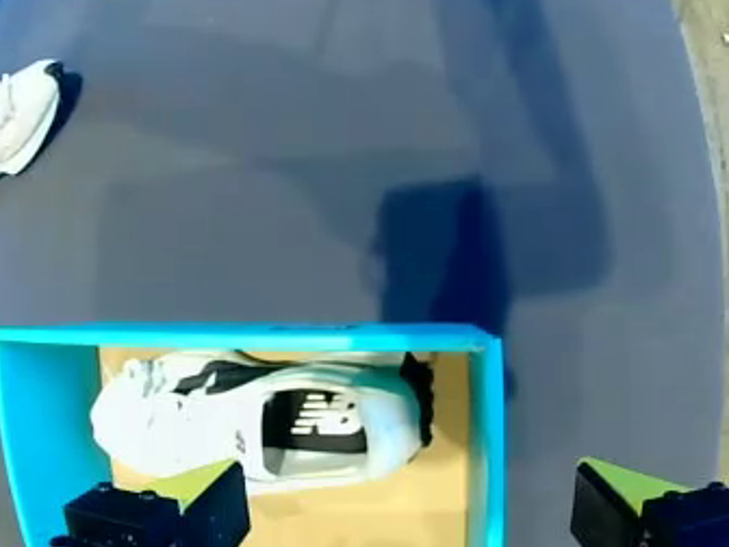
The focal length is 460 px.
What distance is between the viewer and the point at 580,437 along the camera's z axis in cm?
33.1

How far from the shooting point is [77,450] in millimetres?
353

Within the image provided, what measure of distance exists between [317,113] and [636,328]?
1.083ft

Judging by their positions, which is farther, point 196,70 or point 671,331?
point 196,70

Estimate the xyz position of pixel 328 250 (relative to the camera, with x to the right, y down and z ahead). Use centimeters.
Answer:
(-3.0, -1.9, 37.7)

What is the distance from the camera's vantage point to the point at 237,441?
0.263 meters

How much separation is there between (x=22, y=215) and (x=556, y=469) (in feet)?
2.093

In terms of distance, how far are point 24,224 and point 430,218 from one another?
1.565 ft

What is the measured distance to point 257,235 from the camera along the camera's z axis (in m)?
0.388

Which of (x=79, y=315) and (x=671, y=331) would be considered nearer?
(x=671, y=331)

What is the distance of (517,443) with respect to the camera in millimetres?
339

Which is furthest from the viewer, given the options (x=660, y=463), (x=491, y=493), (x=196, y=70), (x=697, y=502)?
(x=196, y=70)

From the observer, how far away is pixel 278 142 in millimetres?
393

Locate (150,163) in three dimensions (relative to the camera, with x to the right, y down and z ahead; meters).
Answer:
(-0.215, -0.110, 0.415)

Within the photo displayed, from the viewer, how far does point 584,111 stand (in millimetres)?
350

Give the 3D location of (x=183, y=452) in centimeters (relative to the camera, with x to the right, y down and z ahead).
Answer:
(-12.9, 12.3, 28.7)

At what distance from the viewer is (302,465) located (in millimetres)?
297

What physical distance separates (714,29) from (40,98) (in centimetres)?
175.4

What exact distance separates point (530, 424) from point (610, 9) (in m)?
0.402

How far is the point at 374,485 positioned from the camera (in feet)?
1.149

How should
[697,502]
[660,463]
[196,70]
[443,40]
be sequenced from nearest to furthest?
[697,502] → [660,463] → [443,40] → [196,70]

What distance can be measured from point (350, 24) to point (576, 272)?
305 mm
